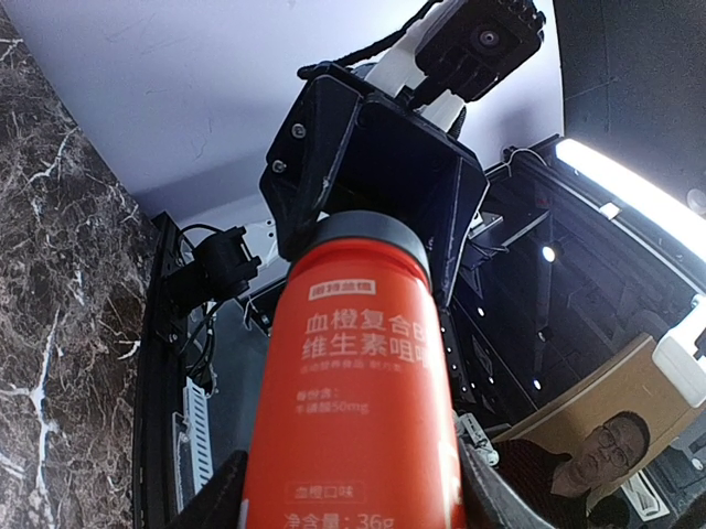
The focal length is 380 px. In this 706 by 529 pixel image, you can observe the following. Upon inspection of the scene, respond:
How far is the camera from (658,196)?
478 millimetres

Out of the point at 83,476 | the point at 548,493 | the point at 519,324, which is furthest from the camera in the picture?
the point at 519,324

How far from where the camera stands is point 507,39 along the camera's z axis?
12.0cm

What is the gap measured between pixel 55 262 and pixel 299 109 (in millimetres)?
325

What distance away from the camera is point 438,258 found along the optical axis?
0.15m

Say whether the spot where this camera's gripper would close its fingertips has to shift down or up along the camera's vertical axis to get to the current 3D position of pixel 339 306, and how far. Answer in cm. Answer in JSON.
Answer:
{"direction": "up", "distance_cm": 4.4}

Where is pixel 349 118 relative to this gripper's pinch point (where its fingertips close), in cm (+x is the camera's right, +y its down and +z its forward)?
(0.0, -11.4, 5.2)

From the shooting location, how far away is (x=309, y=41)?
0.57 meters

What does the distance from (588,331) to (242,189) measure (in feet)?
13.37

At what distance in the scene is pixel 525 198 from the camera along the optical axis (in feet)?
2.61

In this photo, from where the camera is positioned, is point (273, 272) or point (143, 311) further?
point (273, 272)

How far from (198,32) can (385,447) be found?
64.8 centimetres

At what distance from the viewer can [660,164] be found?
2.23m

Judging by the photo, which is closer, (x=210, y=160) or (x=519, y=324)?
(x=210, y=160)

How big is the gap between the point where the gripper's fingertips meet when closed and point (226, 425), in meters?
0.47

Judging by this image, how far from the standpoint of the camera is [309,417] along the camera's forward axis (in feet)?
0.24

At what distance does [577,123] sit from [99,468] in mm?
3941

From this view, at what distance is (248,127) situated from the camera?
0.63m

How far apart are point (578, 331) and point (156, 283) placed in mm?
4331

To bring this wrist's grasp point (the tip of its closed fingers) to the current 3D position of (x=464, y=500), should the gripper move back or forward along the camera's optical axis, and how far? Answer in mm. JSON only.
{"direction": "back", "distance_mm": 19}

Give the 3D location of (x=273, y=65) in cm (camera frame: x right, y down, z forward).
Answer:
(-12.0, -34.2, 57.5)

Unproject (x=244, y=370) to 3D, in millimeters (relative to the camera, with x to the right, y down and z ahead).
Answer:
(-184, 193, 668)

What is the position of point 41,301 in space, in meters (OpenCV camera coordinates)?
(-0.279, 0.032, 0.271)

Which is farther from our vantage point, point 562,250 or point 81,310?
point 562,250

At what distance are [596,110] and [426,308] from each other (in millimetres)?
3718

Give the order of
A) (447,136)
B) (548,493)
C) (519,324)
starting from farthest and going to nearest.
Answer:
(519,324)
(548,493)
(447,136)

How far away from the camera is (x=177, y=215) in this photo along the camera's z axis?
2.215ft
